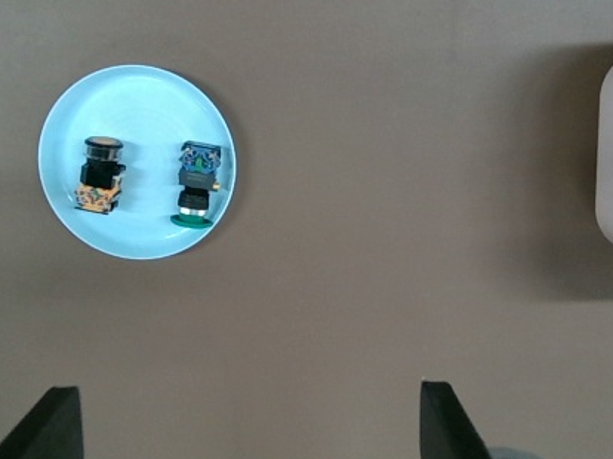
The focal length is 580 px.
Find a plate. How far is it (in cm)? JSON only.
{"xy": [145, 105], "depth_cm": 54.0}
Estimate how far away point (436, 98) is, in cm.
54.0
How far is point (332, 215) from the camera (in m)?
0.562
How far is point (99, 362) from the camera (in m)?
0.592
